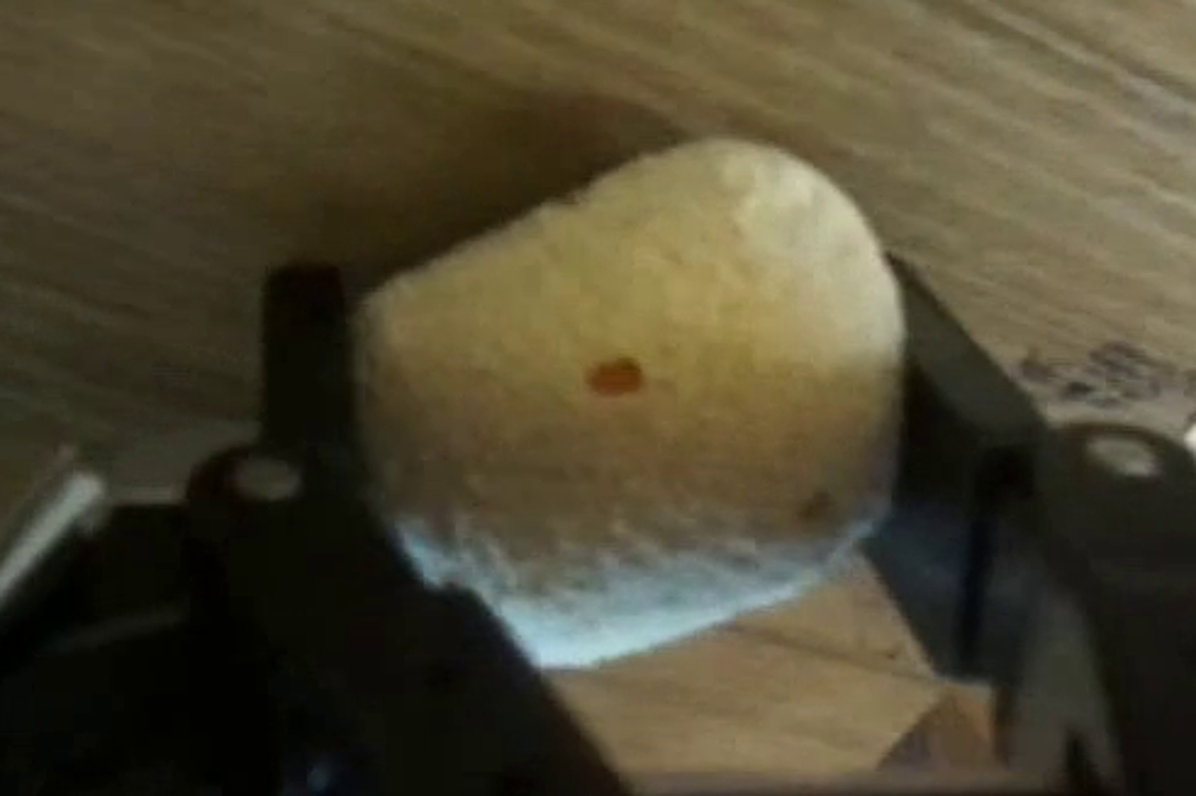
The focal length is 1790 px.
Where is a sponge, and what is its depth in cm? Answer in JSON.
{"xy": [632, 371], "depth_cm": 14.0}
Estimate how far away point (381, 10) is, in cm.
15.2
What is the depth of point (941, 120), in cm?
16.7
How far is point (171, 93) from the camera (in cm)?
15.4
